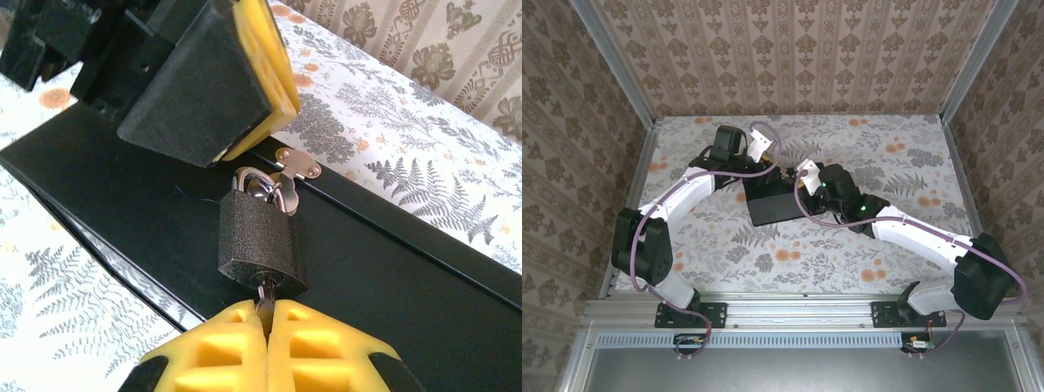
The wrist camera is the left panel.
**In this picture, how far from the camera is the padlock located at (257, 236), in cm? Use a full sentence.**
The z-distance from the camera to the padlock located at (257, 236) is 10.2 centimetres.

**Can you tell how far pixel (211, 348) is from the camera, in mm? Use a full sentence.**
In camera coordinates, pixel (211, 348) has a depth of 72 millimetres.

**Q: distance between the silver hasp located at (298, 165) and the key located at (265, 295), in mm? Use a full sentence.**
Measured point to point, the silver hasp located at (298, 165) and the key located at (265, 295) are 66 millimetres apart.

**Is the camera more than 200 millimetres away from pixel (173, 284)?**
no

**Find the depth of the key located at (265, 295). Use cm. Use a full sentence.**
The depth of the key located at (265, 295) is 9.5 centimetres.

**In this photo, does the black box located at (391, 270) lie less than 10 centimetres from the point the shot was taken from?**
no

